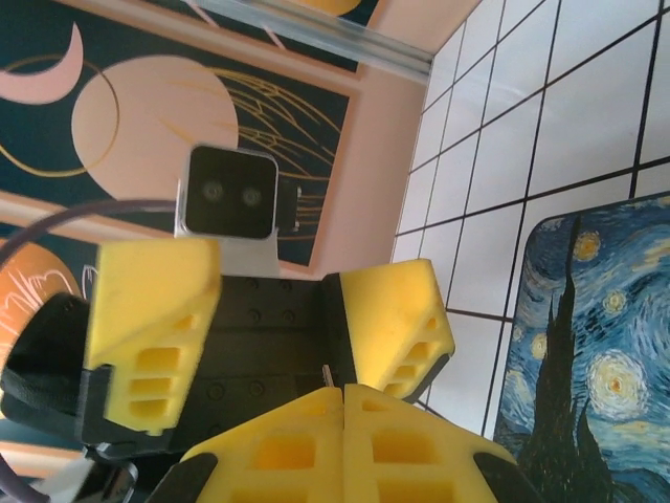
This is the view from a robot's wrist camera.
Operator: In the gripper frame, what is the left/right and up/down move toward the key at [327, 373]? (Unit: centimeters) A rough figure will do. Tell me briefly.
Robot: Move the gripper 1 cm left and 5 cm down.
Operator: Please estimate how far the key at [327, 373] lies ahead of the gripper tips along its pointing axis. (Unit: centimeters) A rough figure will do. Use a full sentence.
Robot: In the pointing direction, the distance still to close between the jaws and the key at [327, 373] is 7 cm.
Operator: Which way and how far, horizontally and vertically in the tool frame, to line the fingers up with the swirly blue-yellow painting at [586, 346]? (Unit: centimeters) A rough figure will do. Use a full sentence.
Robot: It's 9 cm right and 3 cm down in the gripper's frame.
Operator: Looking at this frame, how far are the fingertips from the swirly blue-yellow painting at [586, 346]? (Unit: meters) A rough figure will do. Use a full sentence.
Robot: The gap between the jaw tips and the swirly blue-yellow painting at [586, 346] is about 0.11 m.
